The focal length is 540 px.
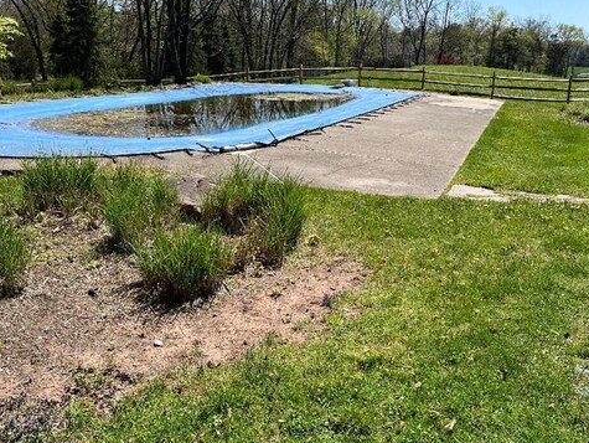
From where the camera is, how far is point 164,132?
10548 millimetres

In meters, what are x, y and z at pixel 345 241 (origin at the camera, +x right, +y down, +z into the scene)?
(0.47, 0.18, 4.95)

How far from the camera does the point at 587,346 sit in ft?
10.3

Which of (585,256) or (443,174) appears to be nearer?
(585,256)

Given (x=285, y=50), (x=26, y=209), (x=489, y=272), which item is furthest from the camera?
(x=285, y=50)

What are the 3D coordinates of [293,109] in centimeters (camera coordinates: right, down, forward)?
(-2, -296, 1424)

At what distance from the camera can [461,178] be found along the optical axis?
7.38 meters

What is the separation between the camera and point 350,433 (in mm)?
2561

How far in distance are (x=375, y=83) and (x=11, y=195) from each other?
19168mm

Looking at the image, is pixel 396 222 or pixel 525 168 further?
pixel 525 168

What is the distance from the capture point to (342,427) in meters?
2.60

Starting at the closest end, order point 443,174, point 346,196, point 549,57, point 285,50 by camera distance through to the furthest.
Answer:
point 346,196, point 443,174, point 285,50, point 549,57

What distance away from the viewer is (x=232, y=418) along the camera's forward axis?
2672 millimetres

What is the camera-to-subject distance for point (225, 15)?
1272 inches

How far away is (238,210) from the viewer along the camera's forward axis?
5048 millimetres

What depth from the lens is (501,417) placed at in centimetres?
258

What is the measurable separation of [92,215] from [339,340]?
9.42 feet

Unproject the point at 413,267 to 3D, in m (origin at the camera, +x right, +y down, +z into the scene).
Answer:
(0.96, 0.37, 4.33)

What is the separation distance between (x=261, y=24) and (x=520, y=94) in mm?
19496

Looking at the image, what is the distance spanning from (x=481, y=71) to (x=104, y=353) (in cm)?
3072

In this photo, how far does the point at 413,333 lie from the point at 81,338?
203cm

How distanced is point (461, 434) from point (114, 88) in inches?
716

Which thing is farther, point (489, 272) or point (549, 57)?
point (549, 57)
